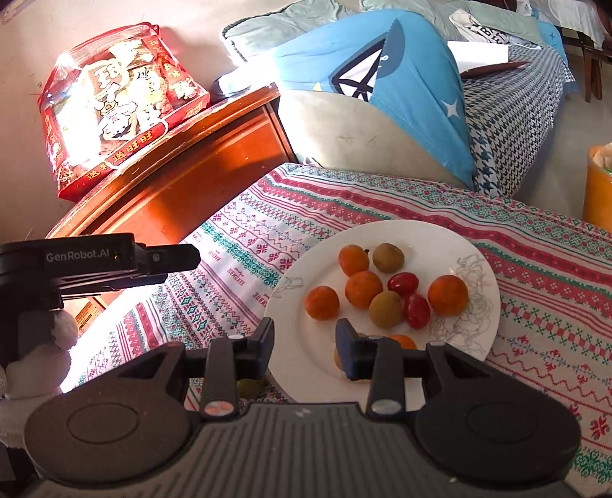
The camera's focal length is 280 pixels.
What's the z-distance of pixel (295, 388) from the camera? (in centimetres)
It's roughly 19.2 centimetres from the lens.
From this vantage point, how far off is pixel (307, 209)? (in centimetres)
The depth is 38.6 centimetres.
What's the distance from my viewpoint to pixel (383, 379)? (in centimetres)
6.8 centimetres from the camera.
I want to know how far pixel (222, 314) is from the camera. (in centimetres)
Somewhere near 29.3 centimetres.
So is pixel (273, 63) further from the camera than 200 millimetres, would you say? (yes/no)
yes
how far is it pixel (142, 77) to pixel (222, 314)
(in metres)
Estimated: 0.516 metres.
